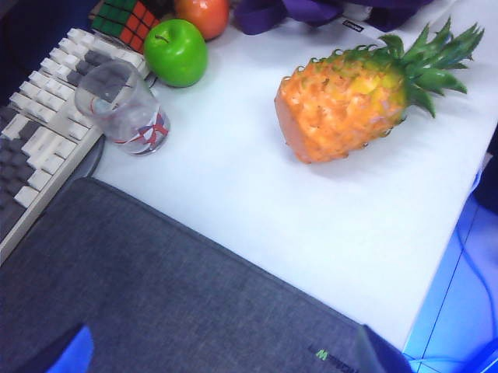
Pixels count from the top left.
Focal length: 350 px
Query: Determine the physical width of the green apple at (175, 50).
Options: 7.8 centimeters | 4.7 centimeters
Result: 7.8 centimeters
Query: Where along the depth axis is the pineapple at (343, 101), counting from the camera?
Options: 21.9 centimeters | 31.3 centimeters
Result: 31.3 centimeters
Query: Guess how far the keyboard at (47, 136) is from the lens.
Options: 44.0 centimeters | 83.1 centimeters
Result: 44.0 centimeters
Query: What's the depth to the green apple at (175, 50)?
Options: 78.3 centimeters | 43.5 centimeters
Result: 43.5 centimeters
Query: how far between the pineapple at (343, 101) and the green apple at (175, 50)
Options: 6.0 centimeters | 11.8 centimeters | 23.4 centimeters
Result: 23.4 centimeters
